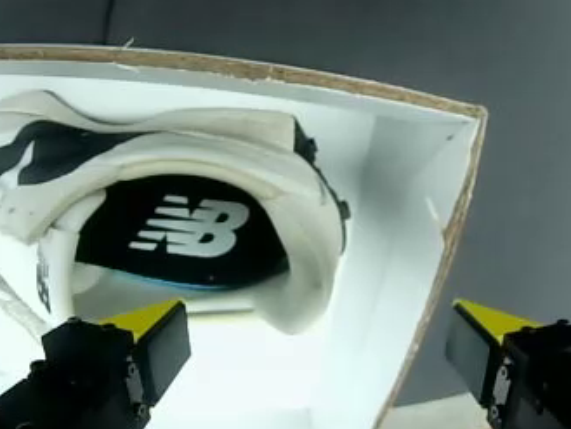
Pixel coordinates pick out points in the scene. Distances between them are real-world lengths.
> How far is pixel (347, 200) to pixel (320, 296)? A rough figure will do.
Going straight from pixel (347, 200) to pixel (320, 296) covers 11 cm.
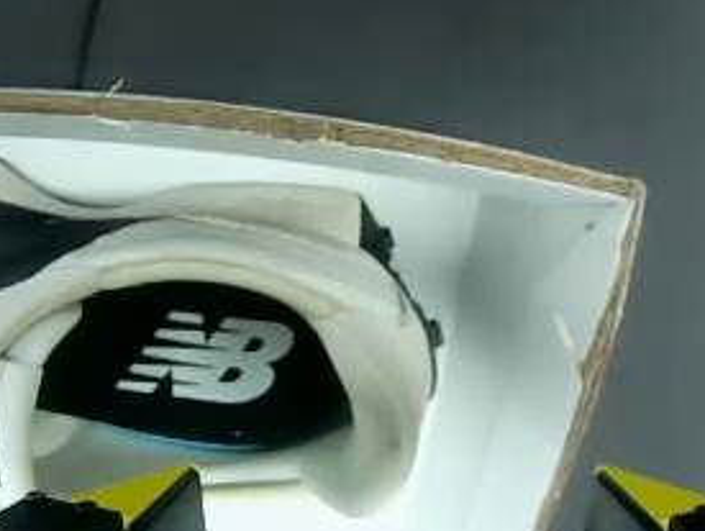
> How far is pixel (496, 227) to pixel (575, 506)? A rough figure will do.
Going straight from pixel (496, 227) to pixel (575, 506) covers 20 cm.
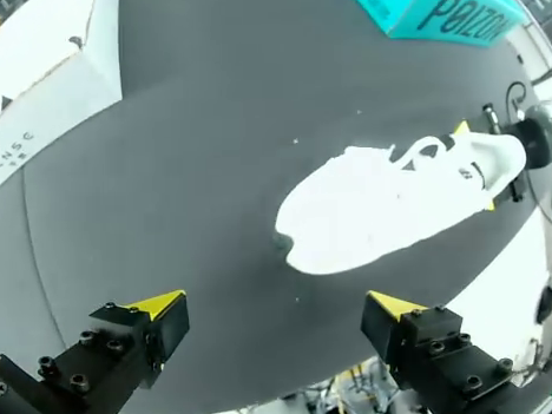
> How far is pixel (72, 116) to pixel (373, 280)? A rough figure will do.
Going straight from pixel (72, 116) to pixel (373, 280) covers 40 cm.
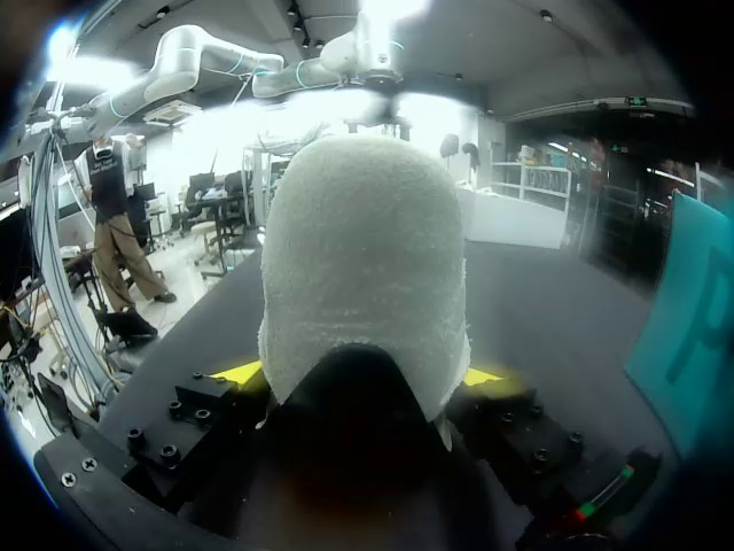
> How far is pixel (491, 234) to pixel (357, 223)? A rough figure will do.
Going straight from pixel (491, 234) to pixel (357, 223) covers 47 cm.
